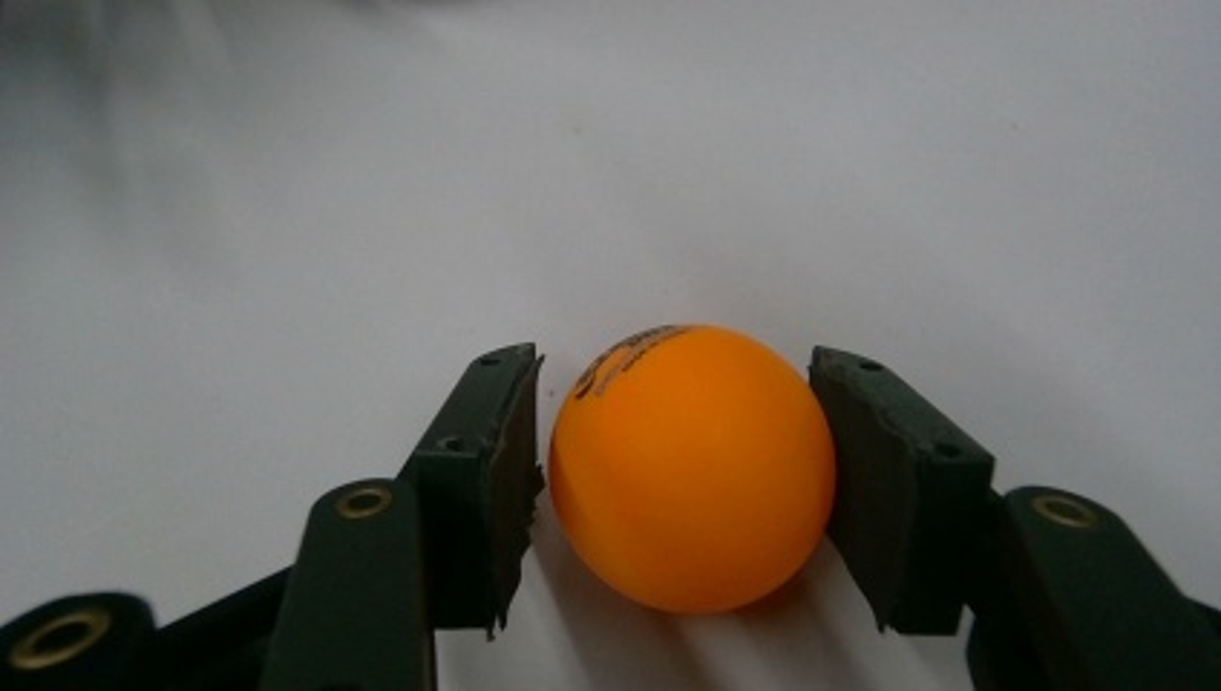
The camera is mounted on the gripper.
Q1. Check whether the orange ball at x=692, y=464 measures more than 0.58in from side to side. (yes/no)
A1. yes

Q2. At what distance from the camera does the orange ball at x=692, y=464 appear?
A2. 2.5in

